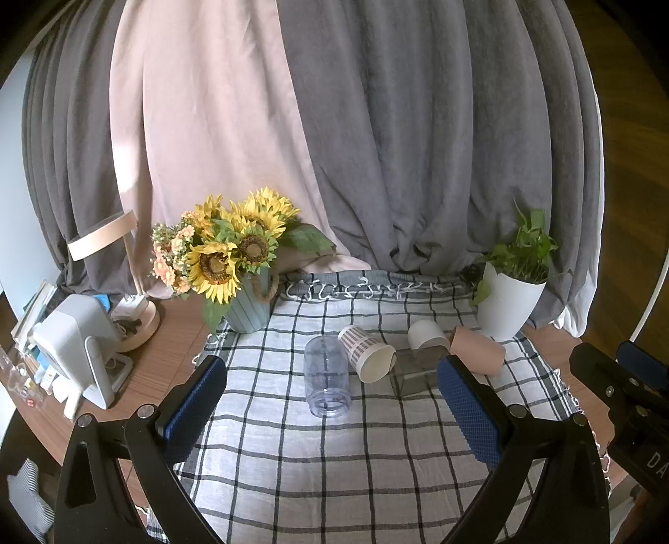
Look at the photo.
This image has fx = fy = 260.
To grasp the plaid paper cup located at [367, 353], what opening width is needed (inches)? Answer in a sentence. Measured across, the plaid paper cup located at [367, 353] comes to 2.4 inches.
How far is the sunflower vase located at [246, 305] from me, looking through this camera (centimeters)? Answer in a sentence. The z-distance from the camera to the sunflower vase located at [246, 305] is 46.2 centimeters.
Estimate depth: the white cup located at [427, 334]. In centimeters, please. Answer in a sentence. In this image, the depth of the white cup located at [427, 334] is roughly 40.4 centimeters.
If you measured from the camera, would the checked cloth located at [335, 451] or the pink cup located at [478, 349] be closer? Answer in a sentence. Of the pink cup located at [478, 349] and the checked cloth located at [335, 451], the one nearer the lens is the checked cloth.
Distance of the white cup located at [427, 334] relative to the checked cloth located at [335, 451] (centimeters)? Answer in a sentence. The white cup located at [427, 334] lies at a distance from the checked cloth located at [335, 451] of about 23.7 centimeters.
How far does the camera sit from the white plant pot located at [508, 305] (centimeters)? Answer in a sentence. The white plant pot located at [508, 305] has a depth from the camera of 40.4 centimeters.
